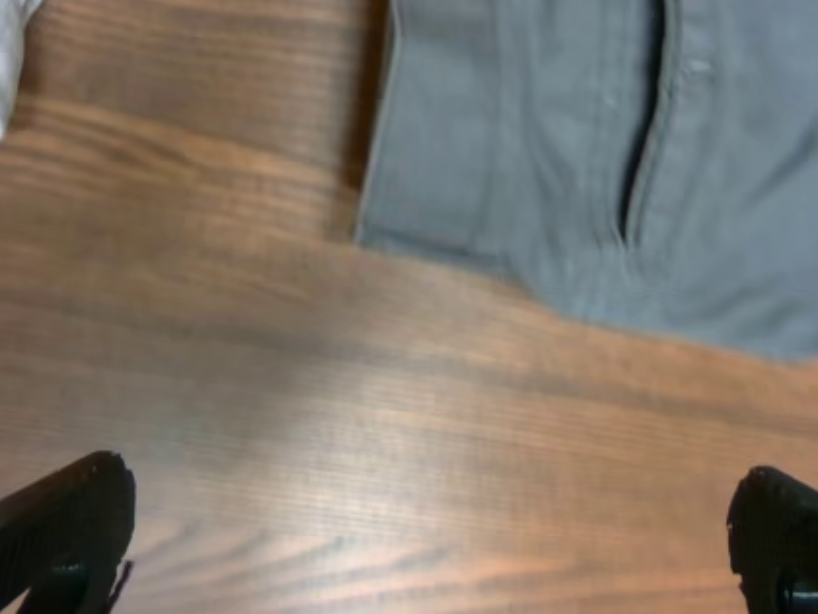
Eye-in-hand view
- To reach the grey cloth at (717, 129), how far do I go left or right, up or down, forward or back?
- right: 11.9 centimetres; up: 0.6 centimetres; forward: 19.5 centimetres
